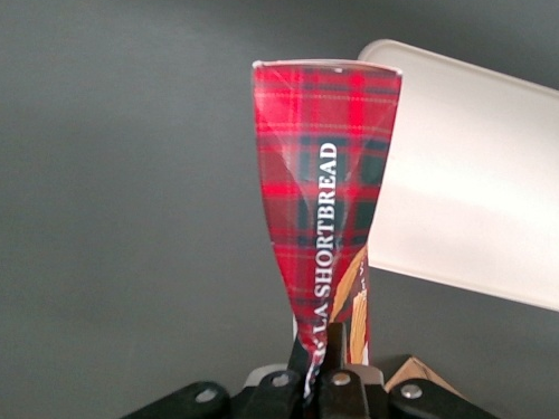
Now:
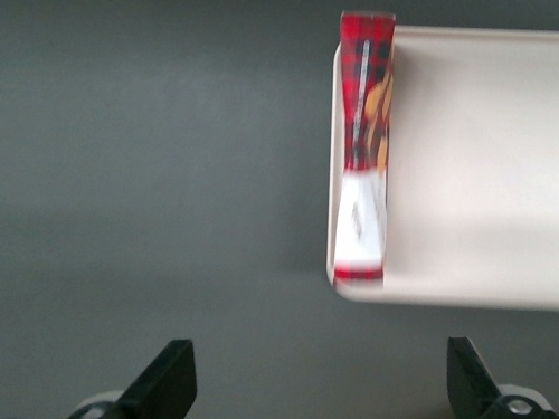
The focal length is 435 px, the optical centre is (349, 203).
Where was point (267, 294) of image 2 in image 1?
[258, 241]
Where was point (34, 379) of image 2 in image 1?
[22, 277]
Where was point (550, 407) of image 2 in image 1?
[463, 371]
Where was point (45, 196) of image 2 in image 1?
[73, 113]
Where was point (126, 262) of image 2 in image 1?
[137, 189]
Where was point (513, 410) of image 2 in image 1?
on the gripper
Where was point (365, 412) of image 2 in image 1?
hidden
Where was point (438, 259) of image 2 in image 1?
[405, 240]
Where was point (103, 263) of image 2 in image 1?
[115, 185]
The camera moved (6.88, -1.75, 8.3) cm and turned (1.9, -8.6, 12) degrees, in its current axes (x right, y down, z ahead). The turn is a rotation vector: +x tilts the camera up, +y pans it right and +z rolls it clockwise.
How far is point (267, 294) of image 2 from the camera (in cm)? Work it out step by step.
Same point in image 1: (258, 241)
Lens distortion: small
Without the rotation = (258, 241) rotated by (-1.9, 8.6, -12) degrees = (335, 266)
Parallax in x = 335 − 267 = 68 px
Pixels from centre = 335 − 349 = -14 px
Depth = (focal length × move right − pixels from centre × move ahead) ÷ parallax = (435 × 6.88 − (-14) × 8.3) ÷ 68 = (2992.8 − (-116.2)) ÷ 68 = 3109 ÷ 68 = 45.7 cm
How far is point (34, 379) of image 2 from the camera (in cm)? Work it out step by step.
Same point in image 1: (22, 277)
Lens distortion: small
Without the rotation = (22, 277) rotated by (-1.9, 8.6, -12) degrees = (133, 339)
Parallax in x = 133 − 34 = 99 px
Pixels from centre = 133 − 349 = -216 px
Depth = (focal length × move right − pixels from centre × move ahead) ÷ parallax = (435 × 6.88 − (-216) × 8.3) ÷ 99 = (2992.8 − (-1792.8)) ÷ 99 = 4785.6 ÷ 99 = 48.3 cm
